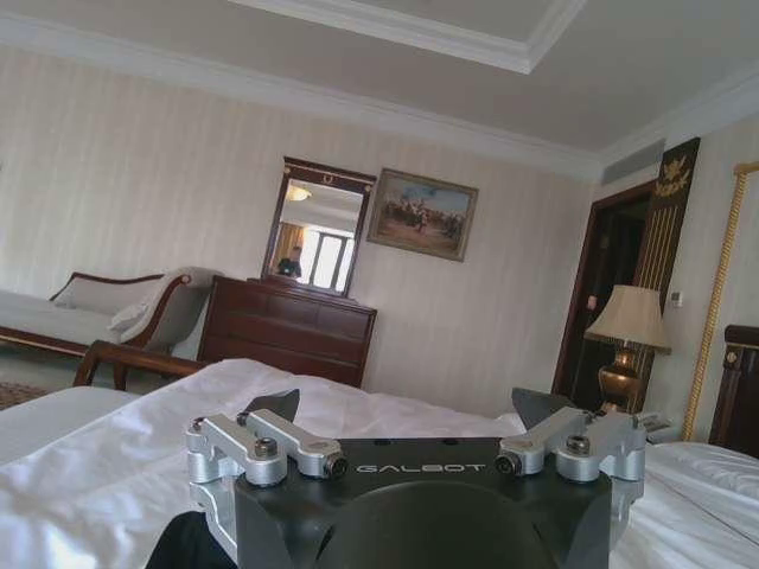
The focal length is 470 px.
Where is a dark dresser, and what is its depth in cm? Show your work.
Position in the image: (304, 332)
Opposite edges: (206, 316), (369, 343)
Size in the image = √((369 - 206)² + (343 - 316)²) = 165 px
Physical size ≈ 111.9 cm
Depth = focal length × physical size / size in the image = 470 × 111.9 / 165 = 318.7 cm
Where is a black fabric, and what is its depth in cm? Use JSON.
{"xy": [187, 545], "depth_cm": 49.8}
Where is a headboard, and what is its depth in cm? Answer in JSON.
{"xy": [737, 414], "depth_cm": 193.4}
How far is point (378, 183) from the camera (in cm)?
368.9
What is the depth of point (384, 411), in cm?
145.3
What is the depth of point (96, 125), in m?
3.57
